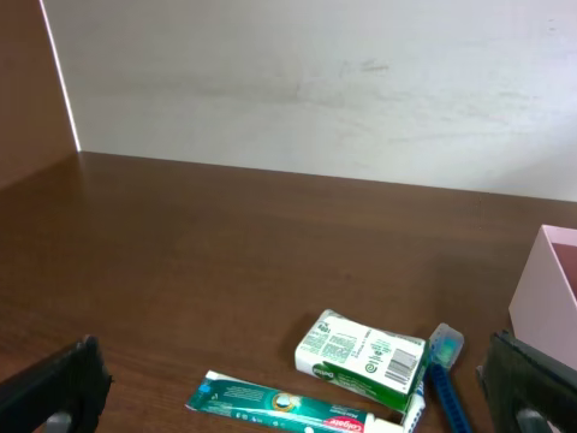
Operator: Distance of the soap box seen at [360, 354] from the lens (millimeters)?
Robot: Approximately 275 millimeters
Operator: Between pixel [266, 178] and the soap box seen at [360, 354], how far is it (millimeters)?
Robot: Approximately 394 millimeters
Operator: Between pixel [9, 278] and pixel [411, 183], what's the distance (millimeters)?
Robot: Approximately 535 millimeters
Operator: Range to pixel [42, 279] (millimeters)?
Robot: Approximately 401 millimeters
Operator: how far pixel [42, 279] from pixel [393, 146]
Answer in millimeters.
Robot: Approximately 482 millimeters
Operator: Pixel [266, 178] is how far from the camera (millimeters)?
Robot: Approximately 625 millimeters
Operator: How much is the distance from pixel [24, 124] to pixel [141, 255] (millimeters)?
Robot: Approximately 353 millimeters
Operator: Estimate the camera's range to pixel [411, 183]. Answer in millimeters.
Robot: Approximately 609 millimeters
